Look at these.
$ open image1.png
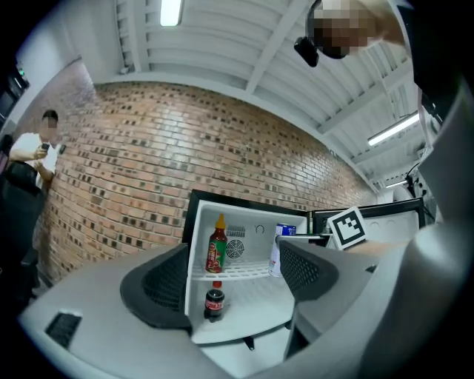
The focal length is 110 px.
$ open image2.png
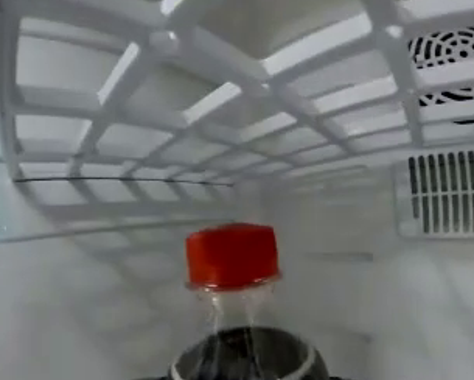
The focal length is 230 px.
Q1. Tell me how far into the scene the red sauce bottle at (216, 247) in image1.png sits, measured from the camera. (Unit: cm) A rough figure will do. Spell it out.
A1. Thirty centimetres

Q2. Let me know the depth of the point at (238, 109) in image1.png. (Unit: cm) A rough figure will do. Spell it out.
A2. One hundred nine centimetres

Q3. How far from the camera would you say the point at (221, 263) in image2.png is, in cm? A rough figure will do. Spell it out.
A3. Seven centimetres

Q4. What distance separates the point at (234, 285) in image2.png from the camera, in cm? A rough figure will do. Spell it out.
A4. Seven centimetres

